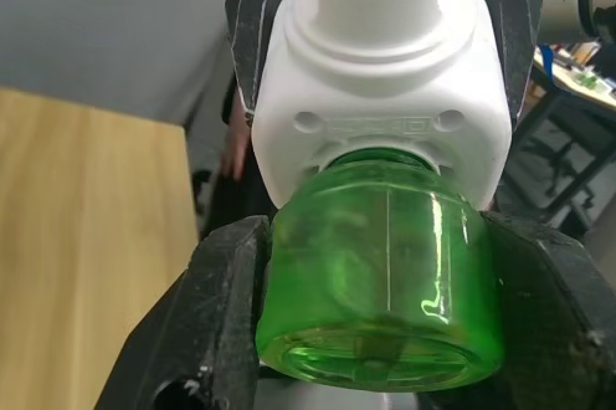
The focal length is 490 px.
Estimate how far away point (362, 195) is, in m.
0.082
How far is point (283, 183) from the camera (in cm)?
10.8
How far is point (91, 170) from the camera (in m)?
0.474
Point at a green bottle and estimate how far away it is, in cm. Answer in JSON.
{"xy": [380, 302], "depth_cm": 7.2}
